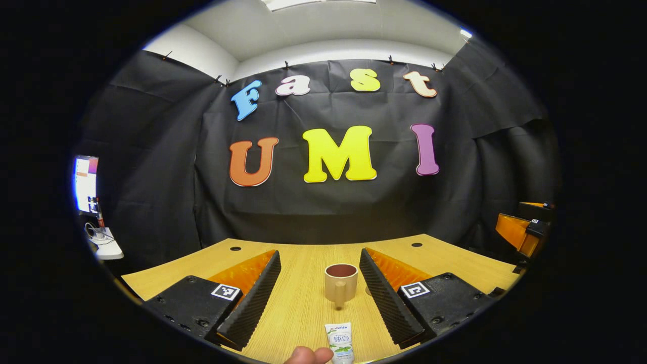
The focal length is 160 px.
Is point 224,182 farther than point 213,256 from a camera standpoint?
Yes

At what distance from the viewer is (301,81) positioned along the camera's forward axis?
29.92 inches

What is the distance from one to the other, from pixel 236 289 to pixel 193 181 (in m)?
0.915

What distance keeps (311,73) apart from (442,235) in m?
1.285

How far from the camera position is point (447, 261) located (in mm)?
353

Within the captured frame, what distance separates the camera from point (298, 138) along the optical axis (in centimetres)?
75.4

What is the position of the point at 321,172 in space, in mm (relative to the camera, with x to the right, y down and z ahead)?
(-1, -68, 740)

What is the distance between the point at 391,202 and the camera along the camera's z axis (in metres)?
0.700

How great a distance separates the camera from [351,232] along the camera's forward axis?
72.5cm

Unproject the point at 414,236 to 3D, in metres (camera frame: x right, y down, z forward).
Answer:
(0.459, 0.287, 0.669)

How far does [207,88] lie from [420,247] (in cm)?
156.2

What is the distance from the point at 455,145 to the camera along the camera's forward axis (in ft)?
2.016

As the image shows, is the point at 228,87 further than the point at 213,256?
Yes

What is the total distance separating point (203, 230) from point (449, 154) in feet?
4.654

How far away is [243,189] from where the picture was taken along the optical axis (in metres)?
0.744

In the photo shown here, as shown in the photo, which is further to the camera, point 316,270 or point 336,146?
point 336,146

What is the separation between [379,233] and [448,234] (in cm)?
39.3

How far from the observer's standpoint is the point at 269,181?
2.446ft

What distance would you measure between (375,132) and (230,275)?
2.689 feet

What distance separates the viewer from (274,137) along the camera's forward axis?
766 millimetres

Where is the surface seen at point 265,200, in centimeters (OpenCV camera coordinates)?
(-27.1, 8.0, 74.0)
